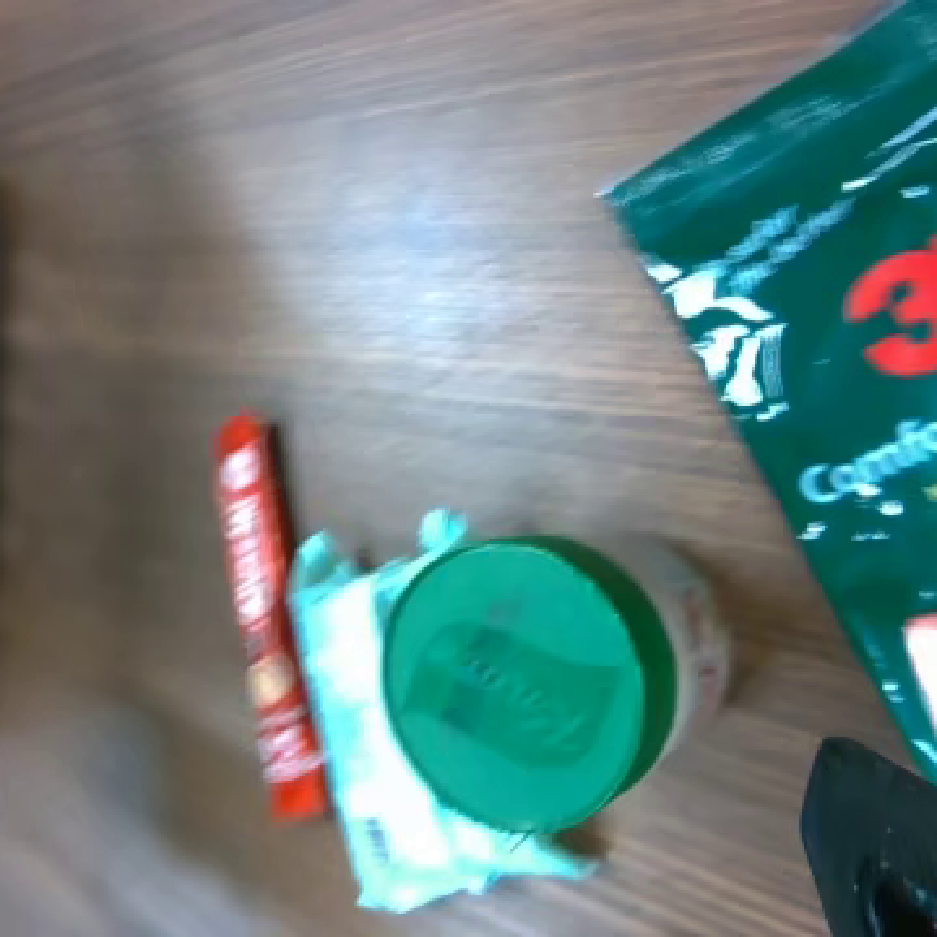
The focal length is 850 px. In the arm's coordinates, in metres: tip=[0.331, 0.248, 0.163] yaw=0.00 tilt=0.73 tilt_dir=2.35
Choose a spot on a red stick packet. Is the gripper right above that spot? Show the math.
Red stick packet: pixel (245, 480)
Spot straight below the gripper: (644, 660)
Error right in the picture ≈ -0.177 m
Error up in the picture ≈ 0.045 m
Picture right, in the arm's axes = (cos(yaw), sin(yaw)) = (cos(0.00), sin(0.00)) = (1.000, 0.000)
Picture up, in the arm's axes = (-sin(yaw), cos(yaw)) = (0.000, 1.000)
Move = error right × picture right + error up × picture up = -0.177 × (1.000, 0.000) + 0.045 × (0.000, 1.000) = (-0.177, 0.045) m
Target = tip + move = (0.331, 0.248) + (-0.177, 0.045) = (0.154, 0.293) m
Length of the move = √((-0.177)² + 0.045²) = 0.183 m
Lined up (within 0.02 m)? 0.183 ≥ 0.02, so no
